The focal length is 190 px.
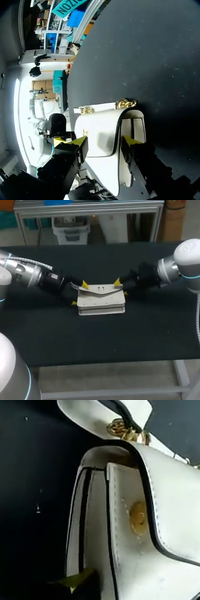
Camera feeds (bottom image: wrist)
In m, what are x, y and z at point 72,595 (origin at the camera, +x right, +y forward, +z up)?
(-0.015, 0.079, -0.041)

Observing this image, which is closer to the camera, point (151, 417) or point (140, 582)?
point (140, 582)

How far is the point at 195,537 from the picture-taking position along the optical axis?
121mm

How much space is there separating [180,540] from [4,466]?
104 millimetres

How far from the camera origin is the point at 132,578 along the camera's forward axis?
0.291 feet

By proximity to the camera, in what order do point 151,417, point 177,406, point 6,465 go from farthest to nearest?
point 177,406, point 151,417, point 6,465

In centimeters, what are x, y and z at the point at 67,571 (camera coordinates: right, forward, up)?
(-2.3, 11.6, -4.3)

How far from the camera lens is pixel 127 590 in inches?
3.37

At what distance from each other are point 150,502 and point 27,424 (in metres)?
0.075

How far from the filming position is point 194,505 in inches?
4.86

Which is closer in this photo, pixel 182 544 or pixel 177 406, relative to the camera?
pixel 182 544

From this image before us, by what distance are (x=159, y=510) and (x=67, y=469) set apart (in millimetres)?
59

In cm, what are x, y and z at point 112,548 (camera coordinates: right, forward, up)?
(0.5, 8.4, -2.1)

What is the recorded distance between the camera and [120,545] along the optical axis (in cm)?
8.6

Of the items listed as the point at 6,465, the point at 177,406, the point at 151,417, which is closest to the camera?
the point at 6,465

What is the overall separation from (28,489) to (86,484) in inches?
1.28

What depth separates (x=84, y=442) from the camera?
11.9 cm

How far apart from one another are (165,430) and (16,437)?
14.7 centimetres

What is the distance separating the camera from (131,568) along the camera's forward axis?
0.293 ft

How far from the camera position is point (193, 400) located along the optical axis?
0.215 metres

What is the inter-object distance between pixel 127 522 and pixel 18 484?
0.059m

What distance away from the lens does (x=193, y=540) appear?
0.387 feet

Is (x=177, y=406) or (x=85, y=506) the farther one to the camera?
(x=177, y=406)
